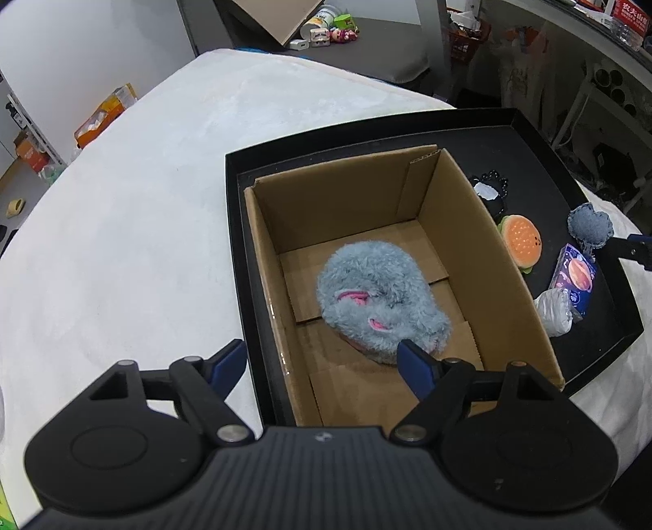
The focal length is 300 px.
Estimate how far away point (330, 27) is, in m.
0.607
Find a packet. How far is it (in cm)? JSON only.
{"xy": [575, 281], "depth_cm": 23.1}
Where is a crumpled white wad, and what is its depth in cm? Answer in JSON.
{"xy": [556, 312], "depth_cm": 20.6}
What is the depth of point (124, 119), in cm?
46.8
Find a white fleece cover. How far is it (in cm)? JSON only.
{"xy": [143, 228], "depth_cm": 33.2}
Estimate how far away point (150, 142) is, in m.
0.412
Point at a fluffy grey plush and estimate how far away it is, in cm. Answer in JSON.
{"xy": [381, 300], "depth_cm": 20.3}
